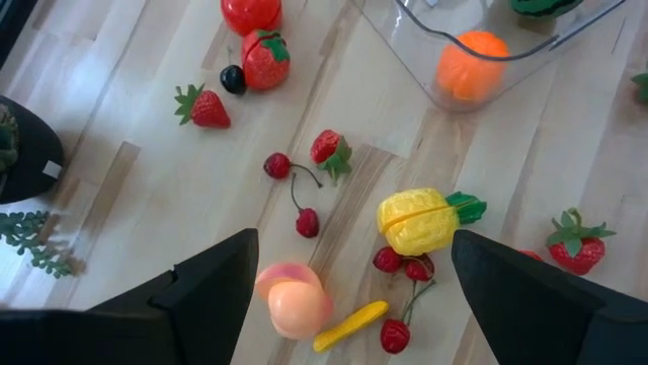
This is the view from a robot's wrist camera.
For a two-finger grasp, how wide is the yellow fruit near (421,217)?
[A] 2 cm
[B] 17 cm
[C] 4 cm
[D] 8 cm
C

